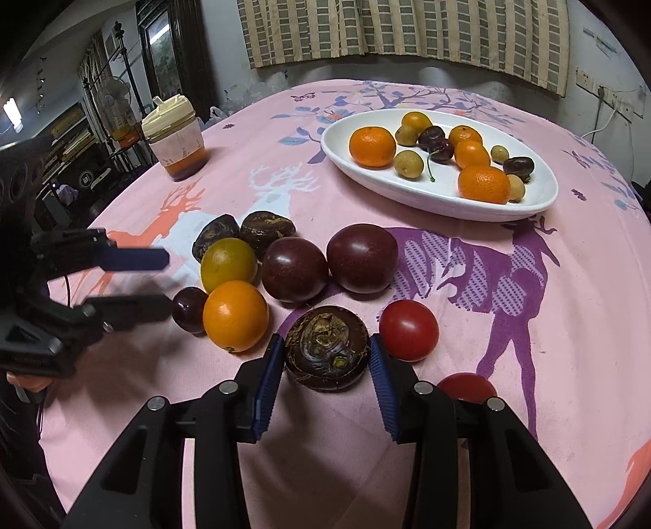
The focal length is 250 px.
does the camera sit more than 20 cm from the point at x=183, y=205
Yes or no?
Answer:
Yes.
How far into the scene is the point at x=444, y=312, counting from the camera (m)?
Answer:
0.134 m.
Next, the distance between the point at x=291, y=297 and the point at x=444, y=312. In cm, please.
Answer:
8.9 cm.
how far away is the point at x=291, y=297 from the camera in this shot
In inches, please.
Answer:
5.4 in.
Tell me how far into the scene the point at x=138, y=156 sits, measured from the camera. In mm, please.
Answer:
1995 mm.
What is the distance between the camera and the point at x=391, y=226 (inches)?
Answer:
7.1 in.
